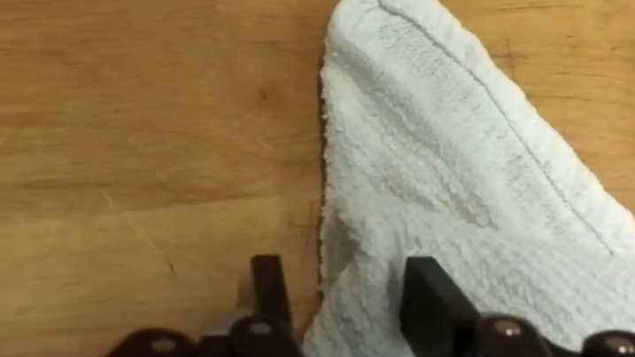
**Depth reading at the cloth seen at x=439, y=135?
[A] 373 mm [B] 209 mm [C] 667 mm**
[B] 209 mm

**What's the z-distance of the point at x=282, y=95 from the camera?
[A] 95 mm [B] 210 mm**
[B] 210 mm

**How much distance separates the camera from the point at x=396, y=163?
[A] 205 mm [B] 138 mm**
[A] 205 mm

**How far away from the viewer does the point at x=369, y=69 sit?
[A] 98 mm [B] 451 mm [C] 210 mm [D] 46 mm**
[C] 210 mm

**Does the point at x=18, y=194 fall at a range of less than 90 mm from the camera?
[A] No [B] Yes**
[A] No

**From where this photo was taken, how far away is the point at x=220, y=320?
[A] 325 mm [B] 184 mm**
[B] 184 mm

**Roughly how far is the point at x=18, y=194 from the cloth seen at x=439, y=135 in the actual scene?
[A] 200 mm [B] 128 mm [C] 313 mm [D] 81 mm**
[B] 128 mm

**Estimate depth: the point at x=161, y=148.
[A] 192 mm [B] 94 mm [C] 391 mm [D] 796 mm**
[A] 192 mm

